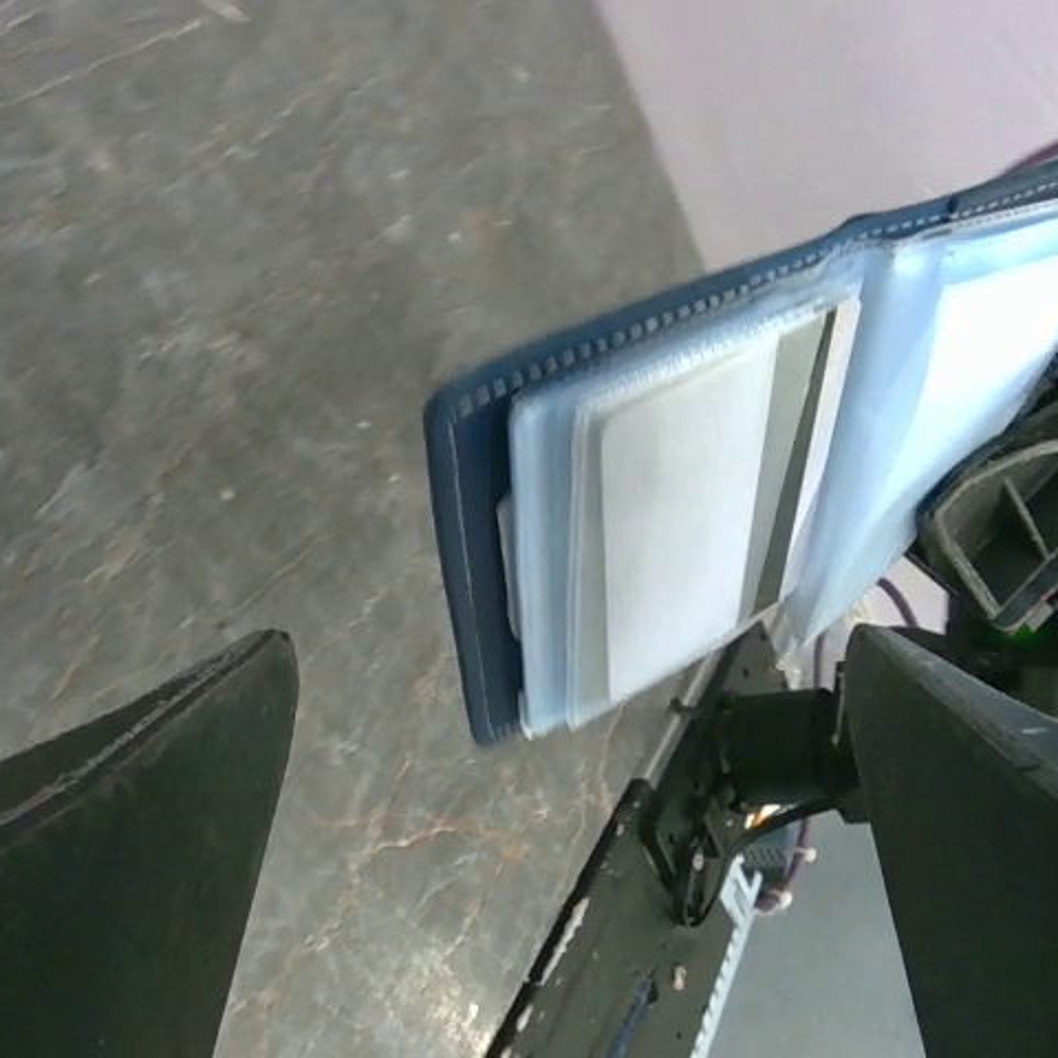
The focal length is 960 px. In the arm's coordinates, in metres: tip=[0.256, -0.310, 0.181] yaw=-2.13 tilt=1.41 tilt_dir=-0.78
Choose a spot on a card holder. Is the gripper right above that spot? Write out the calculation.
Card holder: at (904, 263)
Where the gripper would land: (40, 770)
Offset right in the image ~ 0.021 m
Offset up in the image ~ 0.062 m
Image right, in the arm's axes = (cos(yaw), sin(yaw)) = (cos(-2.13), sin(-2.13)) = (-0.531, -0.848)
Image up, in the arm's axes = (-sin(yaw), cos(yaw)) = (0.848, -0.531)
Move = offset right * image right + offset up * image up = 0.021 * (-0.531, -0.848) + 0.062 * (0.848, -0.531) = (0.041, -0.051) m
Goal = tip + move = (0.256, -0.310) + (0.041, -0.051) = (0.297, -0.361) m
Length of the move = sqrt(0.041**2 + (-0.051)**2) = 0.065 m
Lined up (within 0.02 m)? 0.065 >= 0.02, so no
